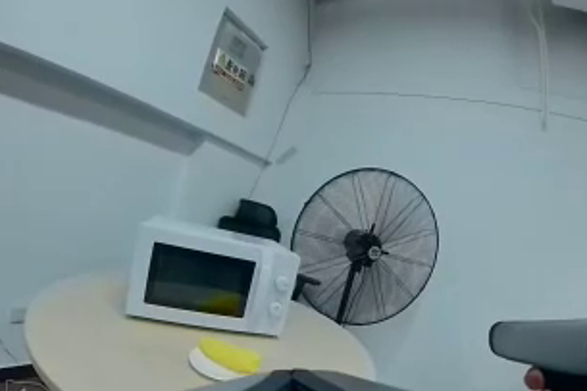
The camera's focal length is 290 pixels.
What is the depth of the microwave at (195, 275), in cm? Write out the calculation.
Real span: about 42.6 cm
Opposite edges: (134, 263), (291, 295)
Span in pixels = sqrt((291 - 134)^2 + (295 - 263)^2) = 160 px
Depth = focal length * real span / span in pixels = 290 * 42.6 / 160 = 77.2 cm
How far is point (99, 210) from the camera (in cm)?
134.7
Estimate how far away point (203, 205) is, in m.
1.831
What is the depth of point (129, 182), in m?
1.458
